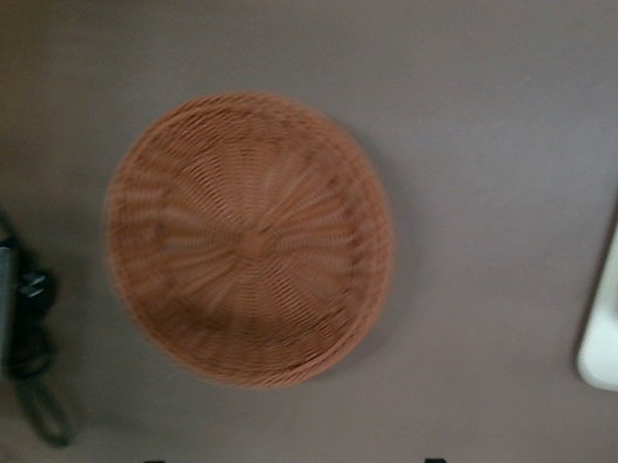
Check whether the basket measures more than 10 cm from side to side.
Yes

